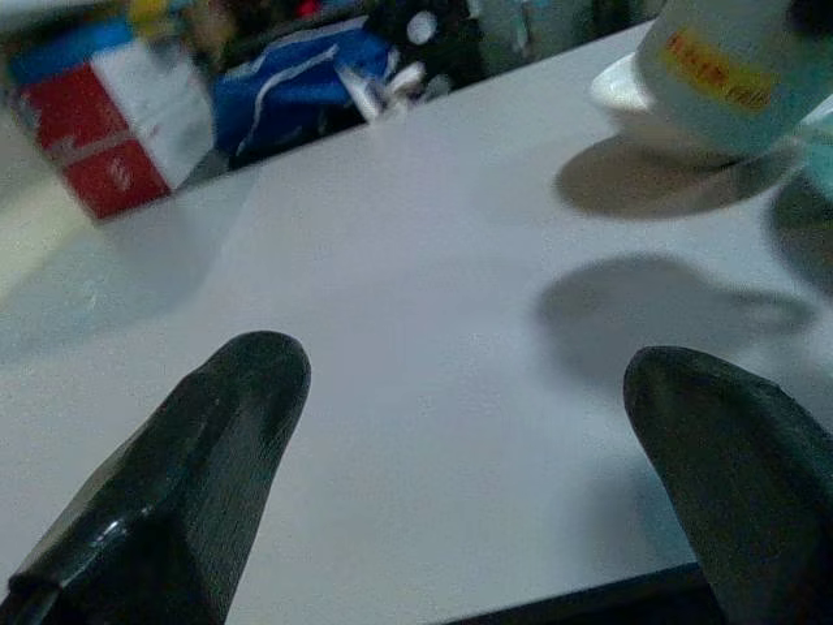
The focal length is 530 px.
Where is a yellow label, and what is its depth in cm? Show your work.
Pixel: (733, 83)
Edge pixels: (665, 45), (769, 100)
Apparent size = √((769 - 665)² + (100 - 45)²) = 118 px
Actual size ≈ 5.8 cm
Depth = focal length · actual size / apparent size = 530 · 5.8 / 118 = 26.1 cm
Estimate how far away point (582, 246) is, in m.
0.334
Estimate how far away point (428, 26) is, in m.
0.950
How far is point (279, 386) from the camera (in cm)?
8.9
